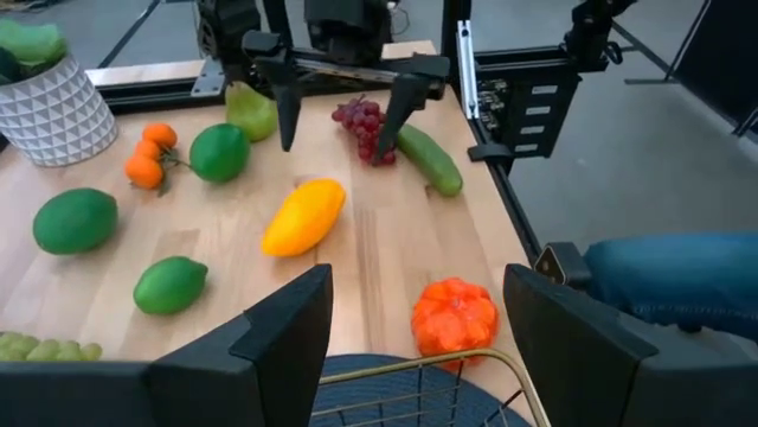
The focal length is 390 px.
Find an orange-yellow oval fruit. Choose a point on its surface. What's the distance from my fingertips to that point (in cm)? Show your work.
Where the fingertips would meet: pixel (417, 284), depth ≈ 11.0 cm
Orange-yellow oval fruit: pixel (303, 221), depth ≈ 40.5 cm
Forward = object depth - fingertip depth = 40.5 - 11.0 = 29.5 cm
Right of the fingertips ≈ -9.2 cm
Down from the fingertips ≈ -1.5 cm
Straight-line distance = sqrt(forward^2 + right^2 + down^2) = sqrt(29.5^2 + (-9.2)^2 + (-1.5)^2) = 30.9 cm
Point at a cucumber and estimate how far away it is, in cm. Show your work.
Position in the image: (424, 153)
Edge pixels: (420, 170), (441, 149)
Span in pixels = sqrt((441 - 420)^2 + (170 - 149)^2) = 30 px
True span ≈ 3.8 cm
Distance = focal length * true span / span in pixels = 390 * 3.8 / 30 = 49.4 cm
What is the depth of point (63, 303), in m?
0.402
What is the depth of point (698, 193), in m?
1.590
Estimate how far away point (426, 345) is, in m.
0.318
